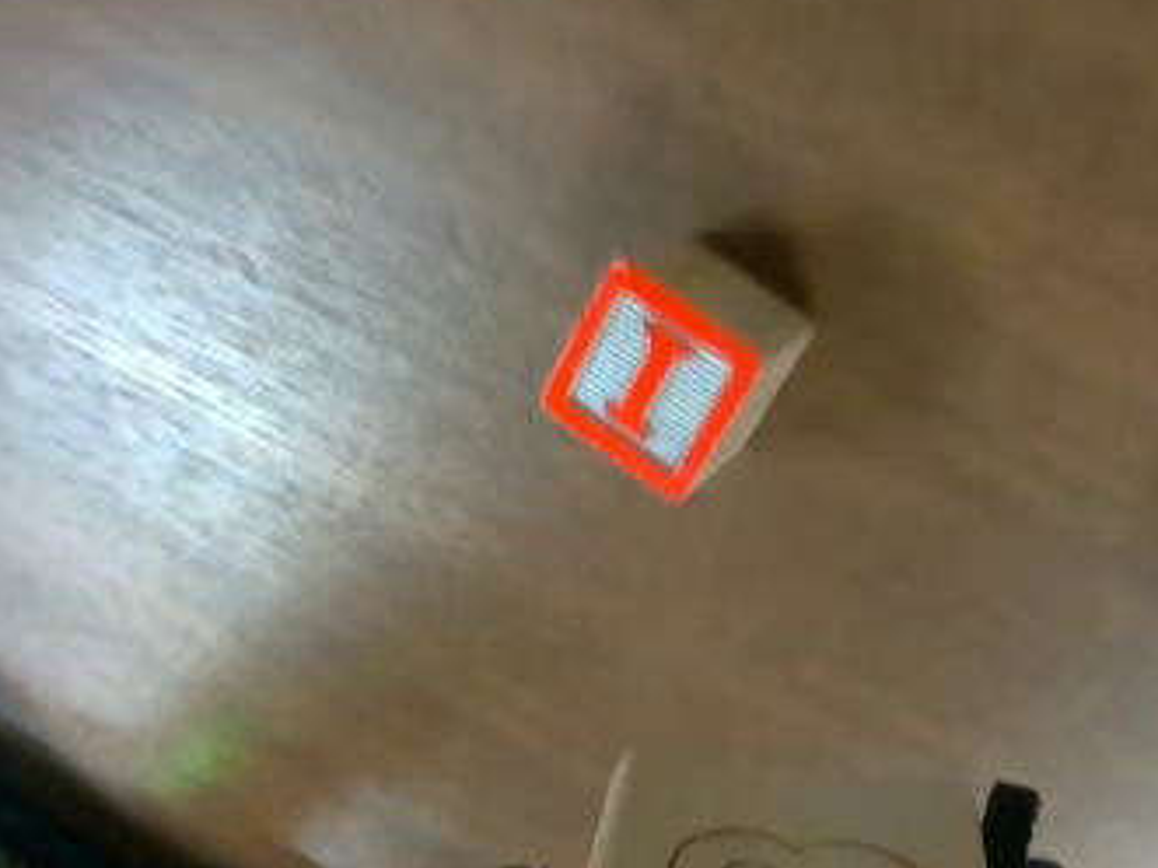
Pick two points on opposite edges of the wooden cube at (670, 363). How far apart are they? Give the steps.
Physical span ≈ 4.3 cm
Edge pixels: (610, 455), (736, 266)
Span in pixels = √((736 − 610)² + (455 − 266)²) = 227 px
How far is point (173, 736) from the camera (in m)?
0.312
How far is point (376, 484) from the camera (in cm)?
25.8
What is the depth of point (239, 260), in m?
0.250
